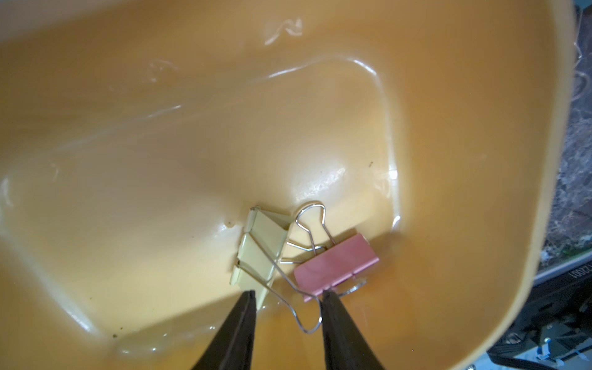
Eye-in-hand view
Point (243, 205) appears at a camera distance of 4.6 in.
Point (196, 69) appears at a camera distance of 3.6 in.
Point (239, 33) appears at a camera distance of 3.5 in.
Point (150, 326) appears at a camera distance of 5.2 in.
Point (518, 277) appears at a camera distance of 3.3 in.
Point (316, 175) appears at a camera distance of 4.8 in.
